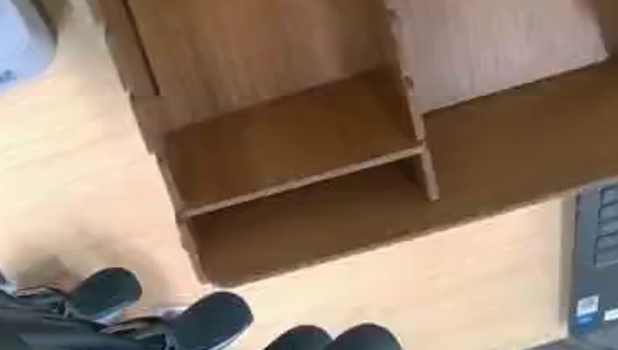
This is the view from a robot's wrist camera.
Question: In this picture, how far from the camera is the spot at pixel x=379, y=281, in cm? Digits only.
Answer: 54.4

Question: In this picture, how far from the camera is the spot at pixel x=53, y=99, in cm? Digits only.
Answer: 36.4

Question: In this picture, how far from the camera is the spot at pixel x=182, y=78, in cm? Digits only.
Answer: 29.9

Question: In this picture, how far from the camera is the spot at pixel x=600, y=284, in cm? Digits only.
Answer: 58.8

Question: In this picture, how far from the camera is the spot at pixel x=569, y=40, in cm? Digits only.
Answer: 31.3

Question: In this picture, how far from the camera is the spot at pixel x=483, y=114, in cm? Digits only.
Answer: 31.4

